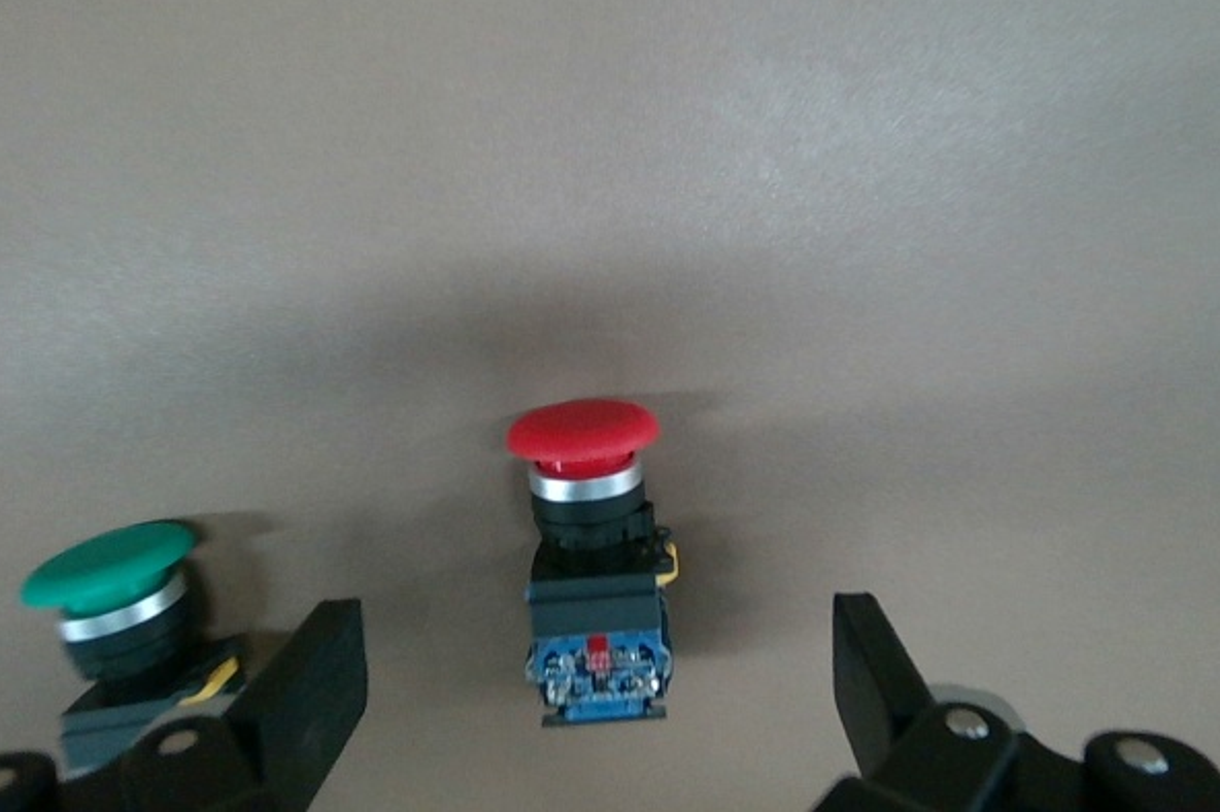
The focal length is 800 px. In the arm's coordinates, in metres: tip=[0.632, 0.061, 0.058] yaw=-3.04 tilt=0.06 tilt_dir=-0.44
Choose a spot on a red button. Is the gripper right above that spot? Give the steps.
Red button: at (580, 440)
Spot straight below the gripper: (614, 547)
Gap right in the image ≈ -0.008 m
Gap up in the image ≈ 0.028 m
Image right, in the arm's axes = (cos(yaw), sin(yaw)) = (cos(-3.04), sin(-3.04)) = (-0.995, -0.101)
Image up, in the arm's axes = (-sin(yaw), cos(yaw)) = (0.101, -0.995)
Move = gap right * image right + gap up * image up = -0.008 * (-0.995, -0.101) + 0.028 * (0.101, -0.995) = (0.011, -0.027) m
New position = tip + move = (0.632, 0.061) + (0.011, -0.027) = (0.643, 0.034) m
Length of the move = sqrt(0.011^2 + (-0.027)^2) = 0.029 m
Lined up (within 0.02 m)? 0.029 >= 0.02, so no
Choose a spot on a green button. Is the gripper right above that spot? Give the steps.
Green button: at (122, 565)
Spot straight below the gripper: (614, 547)
Gap right in the image ≈ -0.127 m
Gap up in the image ≈ -0.004 m
Image right, in the arm's axes = (cos(yaw), sin(yaw)) = (cos(-3.04), sin(-3.04)) = (-0.995, -0.101)
Image up, in the arm's axes = (-sin(yaw), cos(yaw)) = (0.101, -0.995)
Move = gap right * image right + gap up * image up = -0.127 * (-0.995, -0.101) + (-0.004) * (0.101, -0.995) = (0.126, 0.017) m
New position = tip + move = (0.632, 0.061) + (0.126, 0.017) = (0.758, 0.078) m
Length of the move = sqrt(0.126^2 + 0.017^2) = 0.127 m
Lined up (within 0.02 m)? 0.127 >= 0.02, so no
